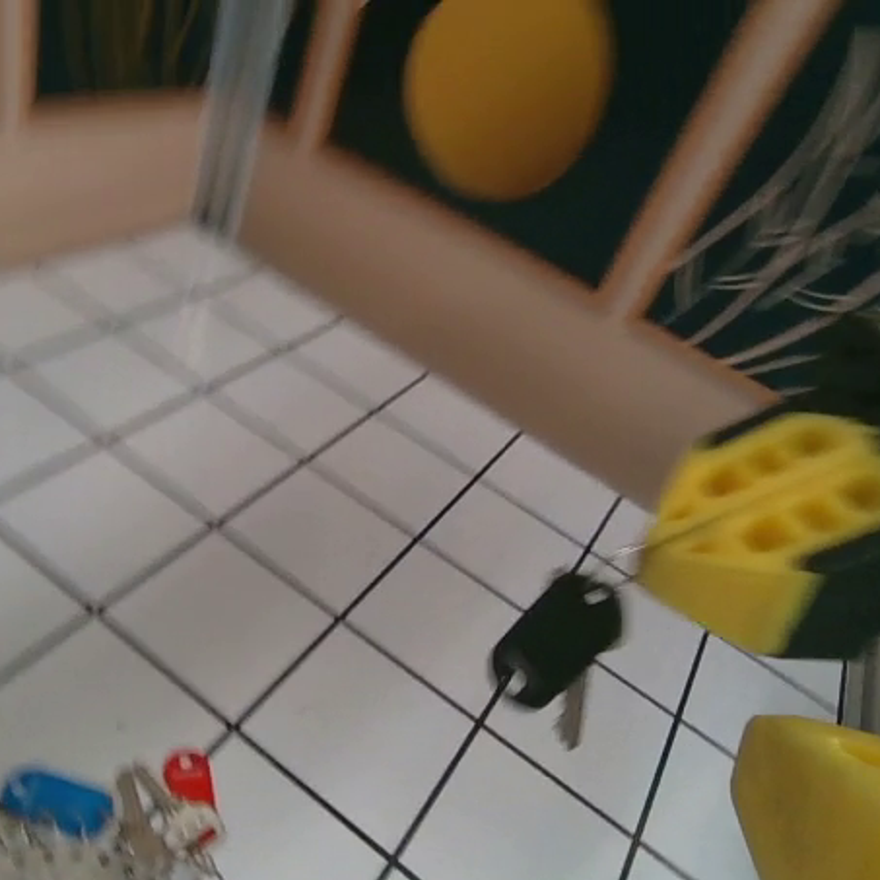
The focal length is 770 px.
Relative to the small red tag at pixel column 189, row 779, does the black key at pixel column 564, row 638 belong to the background or the foreground of the shot?
=> The foreground.
Would the blue tag at pixel column 49, row 797 sit on the left once the photo is rotated through 180 degrees?
=> No.
Suppose someone insists the small red tag at pixel column 189, row 779 is not closer to the camera than the black key at pixel column 564, row 638. Are they right or wrong?
=> Right.
If the blue tag at pixel column 49, row 797 were knocked directly away from the black key at pixel column 564, row 638, would it slide toward the right or left edge of the picture?
=> Left.
Suppose the picture is drawn on a screen starting at its top row. Which shows up first, the black key at pixel column 564, row 638 or the small red tag at pixel column 189, row 779?
=> The black key.
Suppose you trimmed away the left half of the picture. Would most of the small red tag at pixel column 189, row 779 remain?
=> No.
